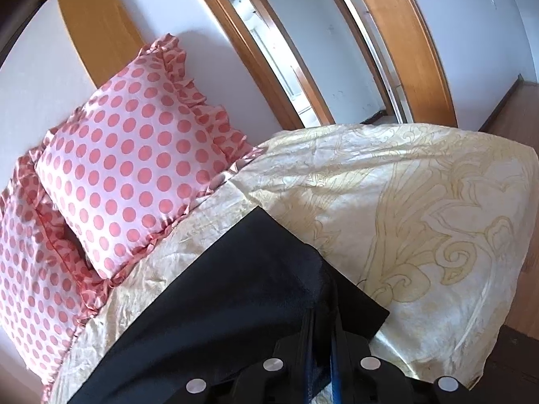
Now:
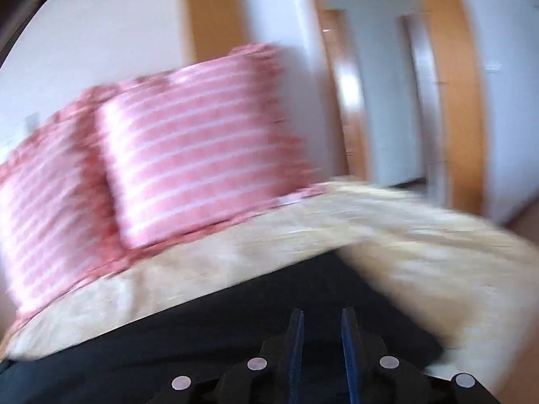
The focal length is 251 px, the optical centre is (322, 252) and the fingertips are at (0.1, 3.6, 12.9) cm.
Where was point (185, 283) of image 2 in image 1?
[144, 297]
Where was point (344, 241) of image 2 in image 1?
[276, 196]
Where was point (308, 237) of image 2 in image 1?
[244, 205]
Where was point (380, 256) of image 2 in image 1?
[311, 201]
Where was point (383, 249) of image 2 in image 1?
[314, 192]
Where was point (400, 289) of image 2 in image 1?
[331, 235]
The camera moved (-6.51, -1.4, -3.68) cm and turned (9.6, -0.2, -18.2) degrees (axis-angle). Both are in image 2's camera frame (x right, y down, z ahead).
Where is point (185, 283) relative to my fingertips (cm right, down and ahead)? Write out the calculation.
In image 1: (144, 297)
Lens distortion: too large to triangulate
Depth by eye ~ 29.3 cm
Right of the camera ~ -17.9 cm
Down from the camera ~ 4.1 cm
From the fingertips = (right, down, depth) - fingertips = (-17.9, 4.1, 29.3) - (0.1, 3.6, 12.9) = (-18.0, 0.5, 16.4) cm
Between the fingers? no
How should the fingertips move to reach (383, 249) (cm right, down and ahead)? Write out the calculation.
In image 1: (314, 192)
Lens distortion: small
With the camera's turn undone = (314, 192) rotated by (-9.6, 0.2, 18.2) degrees = (327, 235)
Shift in x = 327 - 383 = -56 px
Pixels from centre = 327 - 322 = 5 px
Depth = (focal length * move right - pixels from centre * move ahead) / shift = (251 * (-6.51) - 5 * (-3.68)) / (-56) = (-1634.01 - (-18.4)) / (-56) = -1615.61 / (-56) = 28.9 cm
Right of the camera ~ 7.2 cm
Down from the camera ~ -0.3 cm
From the fingertips = (right, down, depth) - fingertips = (7.2, -0.3, 28.9) - (0.1, 3.6, 12.9) = (7.1, -3.9, 16.0) cm
Between the fingers? no
